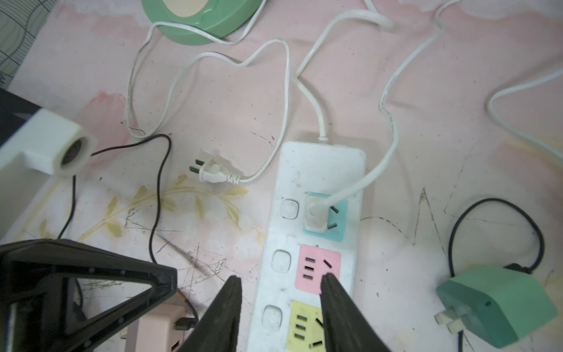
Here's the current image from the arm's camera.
Which is farther from the robot gripper's fingertips: the plug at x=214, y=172, or the power strip?
the plug
Which way along the image's horizontal axis does the power strip need to go to meet the green adapter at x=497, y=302? Reply with left or right.
right
Is the green adapter supposed to come closer to the camera or go farther from the camera to get to the plug?
farther
To get to the power strip, does the green adapter need to travel up or down in the frame?
up
